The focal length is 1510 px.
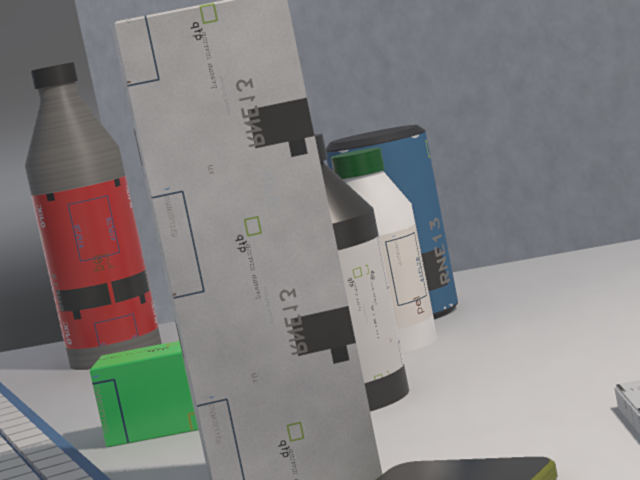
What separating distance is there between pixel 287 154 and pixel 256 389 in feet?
0.31

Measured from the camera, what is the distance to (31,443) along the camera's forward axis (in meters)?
0.76

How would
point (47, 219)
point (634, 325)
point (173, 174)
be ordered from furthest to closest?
point (47, 219)
point (634, 325)
point (173, 174)

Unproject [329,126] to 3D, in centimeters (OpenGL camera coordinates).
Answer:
(3.3, 39.8, -529.0)

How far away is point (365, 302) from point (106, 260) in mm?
314

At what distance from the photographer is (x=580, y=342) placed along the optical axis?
0.81 meters

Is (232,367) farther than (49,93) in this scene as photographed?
No

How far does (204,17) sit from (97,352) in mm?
476

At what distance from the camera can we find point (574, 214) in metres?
4.65

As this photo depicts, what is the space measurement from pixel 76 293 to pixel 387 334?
32.6 cm

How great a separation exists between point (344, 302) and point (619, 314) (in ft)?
0.99

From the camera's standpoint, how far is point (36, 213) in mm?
1031

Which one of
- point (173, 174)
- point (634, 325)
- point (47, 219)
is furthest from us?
point (47, 219)

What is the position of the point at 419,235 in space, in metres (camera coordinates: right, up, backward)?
(0.063, 0.003, -0.948)

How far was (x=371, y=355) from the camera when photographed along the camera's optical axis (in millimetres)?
754

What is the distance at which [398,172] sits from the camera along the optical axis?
94.1 cm

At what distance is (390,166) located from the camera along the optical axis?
0.94 m

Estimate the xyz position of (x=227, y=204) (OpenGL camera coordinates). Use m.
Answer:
(-0.037, 0.014, -0.598)

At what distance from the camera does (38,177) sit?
1.02 meters

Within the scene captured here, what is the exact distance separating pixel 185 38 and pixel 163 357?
24.1 centimetres

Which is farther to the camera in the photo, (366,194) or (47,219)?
(47,219)

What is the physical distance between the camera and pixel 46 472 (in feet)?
2.27

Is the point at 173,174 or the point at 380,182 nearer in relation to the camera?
the point at 173,174
